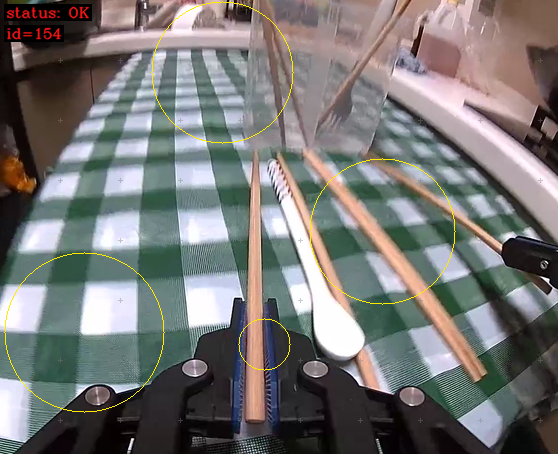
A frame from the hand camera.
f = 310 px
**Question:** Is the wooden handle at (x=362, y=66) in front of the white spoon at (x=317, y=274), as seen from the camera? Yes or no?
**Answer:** no

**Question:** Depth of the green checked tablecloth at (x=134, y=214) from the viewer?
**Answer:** 19.9 centimeters

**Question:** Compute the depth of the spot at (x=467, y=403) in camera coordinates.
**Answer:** 12.6 centimeters

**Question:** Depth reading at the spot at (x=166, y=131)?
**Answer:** 29.9 centimeters

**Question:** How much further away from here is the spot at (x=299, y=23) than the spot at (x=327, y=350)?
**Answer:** 9.4 centimeters

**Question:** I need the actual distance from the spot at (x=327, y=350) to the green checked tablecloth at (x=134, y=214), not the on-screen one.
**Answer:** 15.3 centimeters

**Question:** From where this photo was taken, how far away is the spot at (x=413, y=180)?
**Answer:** 29.8 centimeters

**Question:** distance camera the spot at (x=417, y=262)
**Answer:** 20.8 centimeters

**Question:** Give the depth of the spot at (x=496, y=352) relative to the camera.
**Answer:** 15.4 centimeters

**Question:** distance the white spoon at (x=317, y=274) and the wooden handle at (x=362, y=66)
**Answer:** 21.4 centimeters

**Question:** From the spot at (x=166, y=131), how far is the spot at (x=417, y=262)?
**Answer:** 26.4 centimeters

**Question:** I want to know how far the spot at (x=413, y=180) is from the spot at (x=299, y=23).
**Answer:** 18.6 centimeters

